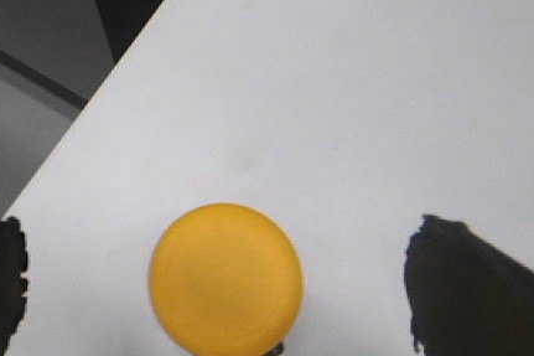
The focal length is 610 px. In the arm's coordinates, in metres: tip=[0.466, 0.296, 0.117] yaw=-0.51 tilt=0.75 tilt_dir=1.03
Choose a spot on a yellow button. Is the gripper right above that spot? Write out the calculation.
Yellow button: at (226, 274)
Where the gripper would land: (208, 312)
Gap right in the picture ≈ 0.004 m
Gap up in the picture ≈ 0.009 m
Picture right, in the arm's axes = (cos(yaw), sin(yaw)) = (cos(-0.51), sin(-0.51)) = (0.873, -0.488)
Picture up, in the arm's axes = (-sin(yaw), cos(yaw)) = (0.488, 0.873)
Move = gap right * picture right + gap up * picture up = 0.004 * (0.873, -0.488) + 0.009 * (0.488, 0.873) = (0.008, 0.006) m
Target = tip + move = (0.466, 0.296) + (0.008, 0.006) = (0.474, 0.302) m
Length of the move = sqrt(0.008^2 + 0.006^2) = 0.010 m
Lined up (within 0.02 m)? 0.010 < 0.02, so yes
